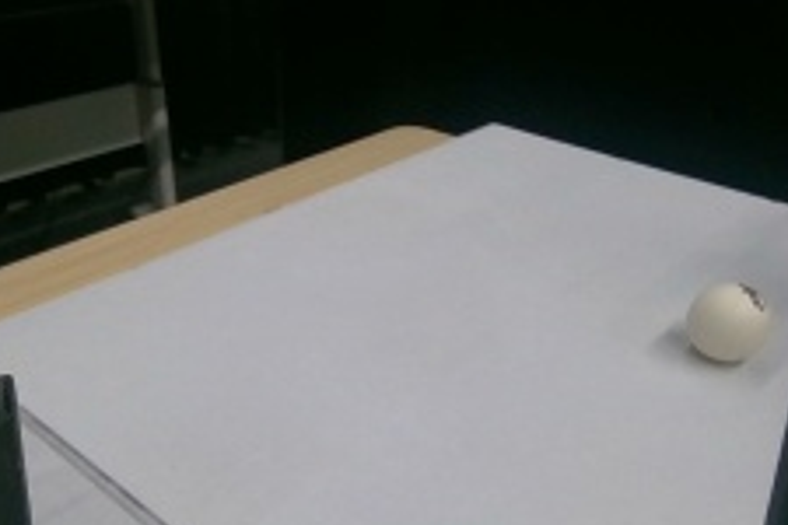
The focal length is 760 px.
| the white ping-pong ball at pixel column 730, row 320 physical width | 3.8 centimeters. |
| the white ping-pong ball at pixel column 730, row 320 depth | 37.7 centimeters. |
